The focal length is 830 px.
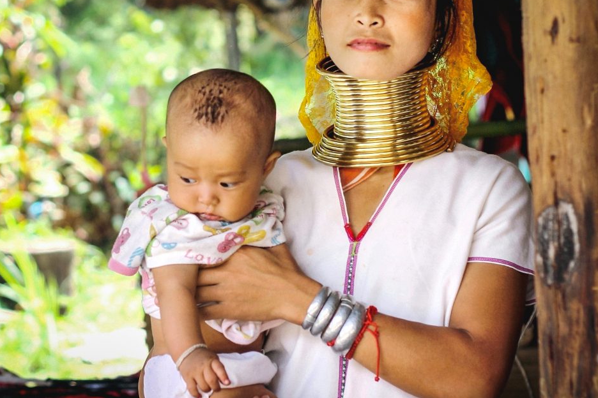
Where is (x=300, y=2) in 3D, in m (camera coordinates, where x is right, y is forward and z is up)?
(0.00, 2.07, 0.49)

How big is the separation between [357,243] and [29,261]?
4506mm

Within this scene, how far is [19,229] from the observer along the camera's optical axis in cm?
622

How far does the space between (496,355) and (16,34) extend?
227 inches

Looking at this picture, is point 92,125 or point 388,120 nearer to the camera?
point 388,120

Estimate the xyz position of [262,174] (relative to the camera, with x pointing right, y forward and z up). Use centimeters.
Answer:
(-7, 163, 5)

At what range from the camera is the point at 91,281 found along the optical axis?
6.81m

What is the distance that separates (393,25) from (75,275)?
18.2ft

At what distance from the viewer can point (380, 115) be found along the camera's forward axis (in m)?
1.67

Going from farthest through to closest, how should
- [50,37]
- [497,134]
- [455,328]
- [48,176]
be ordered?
[48,176] → [50,37] → [497,134] → [455,328]

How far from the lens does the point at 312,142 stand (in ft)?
6.36

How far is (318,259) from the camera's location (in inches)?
66.4

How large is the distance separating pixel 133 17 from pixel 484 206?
10805mm

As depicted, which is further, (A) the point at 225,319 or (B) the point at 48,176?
(B) the point at 48,176

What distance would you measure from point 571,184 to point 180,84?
0.74 metres

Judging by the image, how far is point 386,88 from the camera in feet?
5.44

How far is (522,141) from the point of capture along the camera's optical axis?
292 centimetres

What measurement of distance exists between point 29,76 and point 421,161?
5.45 metres

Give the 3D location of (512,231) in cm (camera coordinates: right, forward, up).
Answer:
(40, 158, -6)

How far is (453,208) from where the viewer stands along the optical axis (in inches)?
64.0

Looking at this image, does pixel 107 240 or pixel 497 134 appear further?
pixel 107 240

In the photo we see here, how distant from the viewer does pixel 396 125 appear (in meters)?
1.68

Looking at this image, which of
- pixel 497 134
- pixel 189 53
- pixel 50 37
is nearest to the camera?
pixel 497 134
